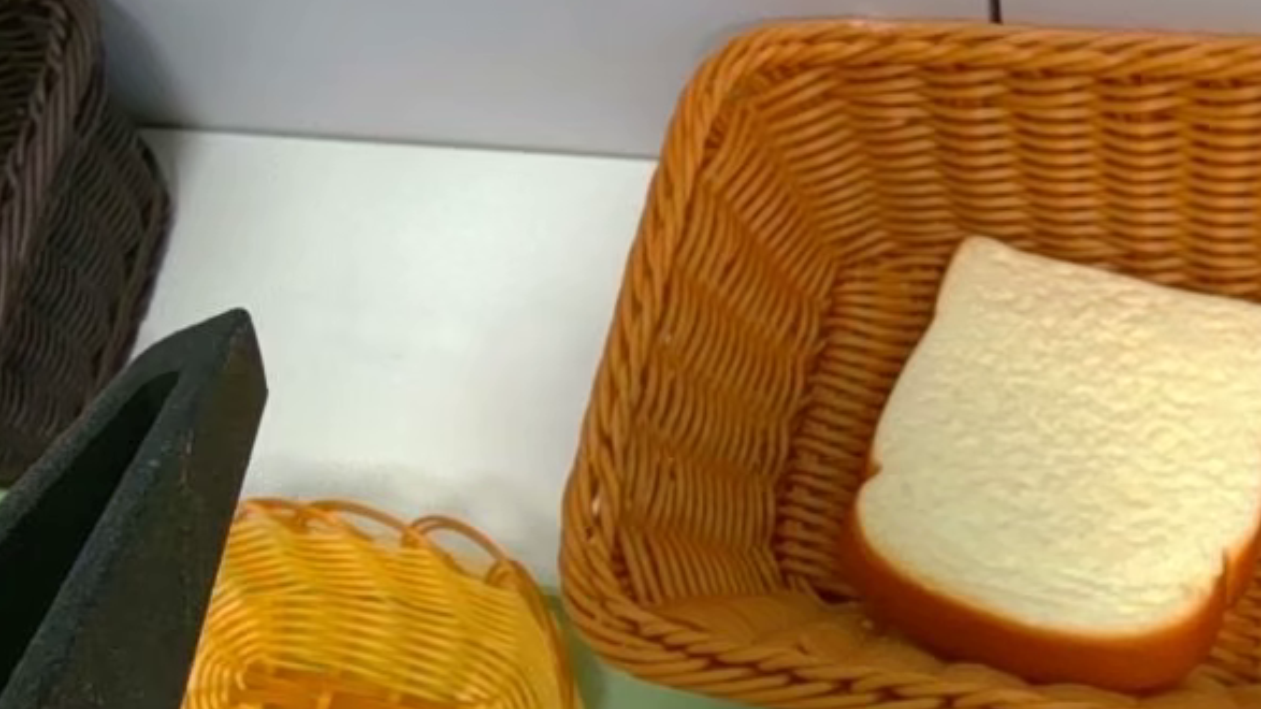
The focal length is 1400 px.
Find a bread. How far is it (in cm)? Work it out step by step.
Location: (1103, 392)
Endpoints: (887, 400), (1259, 532)
Size in pixels = √((1259 - 887)² + (532 - 400)²) = 395 px
Actual size ≈ 10.1 cm
Depth = focal length × actual size / size in pixels = 1400 × 10.1 / 395 = 35.8 cm
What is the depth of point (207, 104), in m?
0.557
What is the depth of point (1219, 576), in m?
0.339
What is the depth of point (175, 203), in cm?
56.9
